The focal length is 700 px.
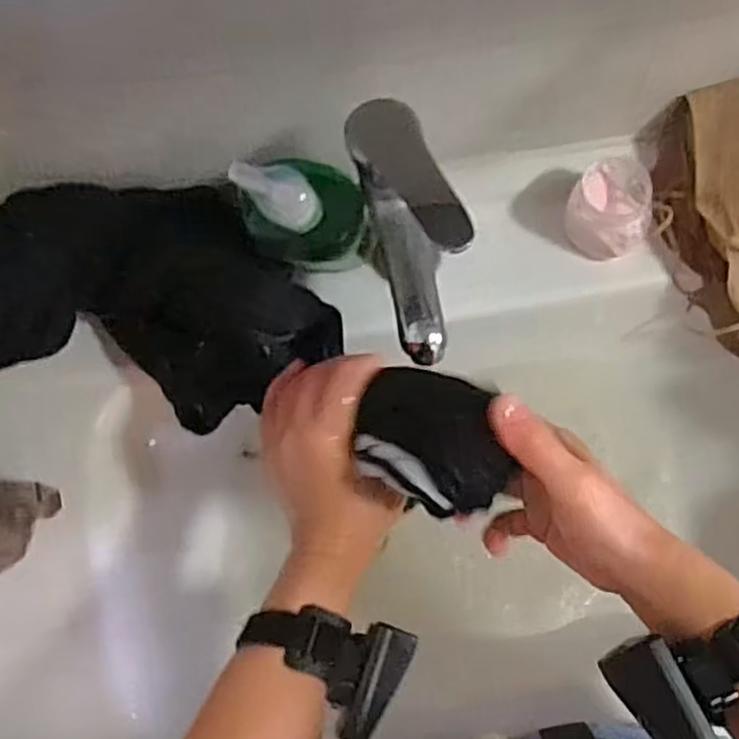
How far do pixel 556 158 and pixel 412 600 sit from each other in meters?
0.40

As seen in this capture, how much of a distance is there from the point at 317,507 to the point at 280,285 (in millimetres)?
217

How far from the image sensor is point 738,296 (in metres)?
0.53

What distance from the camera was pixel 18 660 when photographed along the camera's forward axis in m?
0.59

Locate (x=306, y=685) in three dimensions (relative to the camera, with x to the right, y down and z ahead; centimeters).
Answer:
(-3.4, 17.1, 36.3)

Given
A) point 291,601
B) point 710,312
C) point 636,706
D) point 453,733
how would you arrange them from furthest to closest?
1. point 710,312
2. point 453,733
3. point 291,601
4. point 636,706

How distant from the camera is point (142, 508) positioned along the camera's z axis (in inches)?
23.28

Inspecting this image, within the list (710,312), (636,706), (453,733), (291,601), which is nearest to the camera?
(636,706)

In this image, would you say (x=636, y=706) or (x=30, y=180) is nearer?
(x=636, y=706)

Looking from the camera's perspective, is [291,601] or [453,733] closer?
[291,601]

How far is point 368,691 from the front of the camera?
0.38m

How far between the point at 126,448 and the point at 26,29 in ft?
0.93

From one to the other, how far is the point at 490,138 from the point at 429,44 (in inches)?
3.45

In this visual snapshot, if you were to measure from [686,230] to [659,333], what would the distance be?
0.09 metres

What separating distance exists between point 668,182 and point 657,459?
23.6 cm

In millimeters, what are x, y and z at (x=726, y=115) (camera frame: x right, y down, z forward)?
(264, -183, 522)

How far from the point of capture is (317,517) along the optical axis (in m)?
0.40

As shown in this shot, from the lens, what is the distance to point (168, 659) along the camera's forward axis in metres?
0.56

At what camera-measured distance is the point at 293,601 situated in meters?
0.38

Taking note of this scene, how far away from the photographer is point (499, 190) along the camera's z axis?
24.97 inches

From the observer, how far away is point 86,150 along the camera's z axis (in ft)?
1.86

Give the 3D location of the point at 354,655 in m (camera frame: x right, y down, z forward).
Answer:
(-0.009, 0.166, 0.389)
